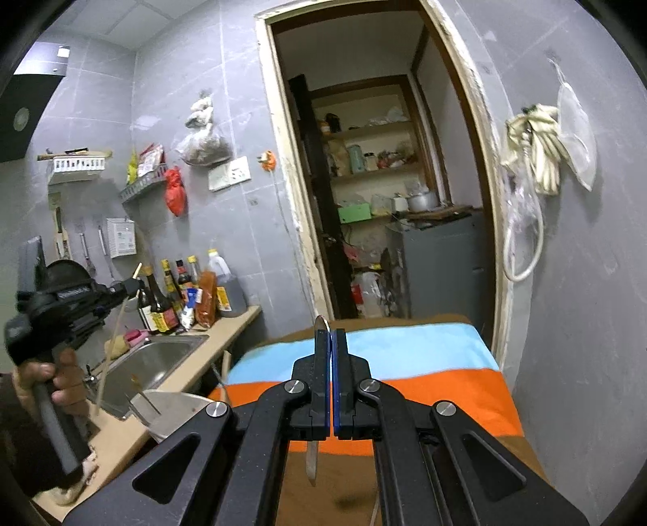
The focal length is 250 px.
- the bottles seen at (x=184, y=277) camera range: 90.0 centimeters.
- the wall calendar seen at (x=121, y=238) compared to pixel (x=327, y=199), nearer: The wall calendar seen at (x=121, y=238).
- depth of the sink seen at (x=158, y=356): 74.8 centimeters.
- pixel (x=321, y=211) depth: 163.4 centimeters.
- pixel (x=315, y=265) depth: 87.0 centimeters.
- camera distance difference pixel (x=364, y=134) vs pixel (x=255, y=250): 102.1 centimeters.
- 3D distance between pixel (x=417, y=274) and the bottles seen at (x=184, y=277): 105.7 centimeters.
- Euclidean the wall calendar seen at (x=121, y=238)–pixel (x=327, y=199): 127.6 centimeters.
